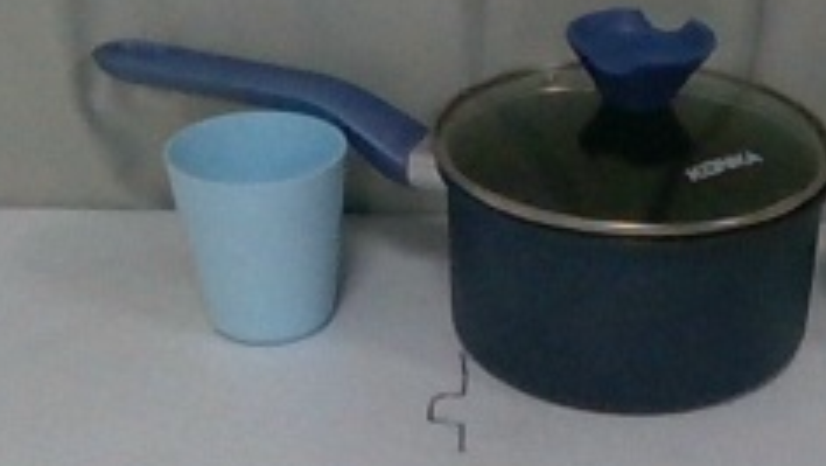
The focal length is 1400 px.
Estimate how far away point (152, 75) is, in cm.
63.9
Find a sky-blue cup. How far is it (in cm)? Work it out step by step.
Pixel: (295, 233)
Opposite edges: (255, 113), (255, 341)
Apparent size = 341 - 113 = 228 px
Actual size ≈ 10.1 cm
Distance from the camera = focal length * actual size / apparent size = 1400 * 10.1 / 228 = 62.0 cm
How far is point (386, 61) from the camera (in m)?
0.652
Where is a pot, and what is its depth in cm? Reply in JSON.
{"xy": [645, 313], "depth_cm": 53.8}
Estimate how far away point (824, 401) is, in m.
0.588
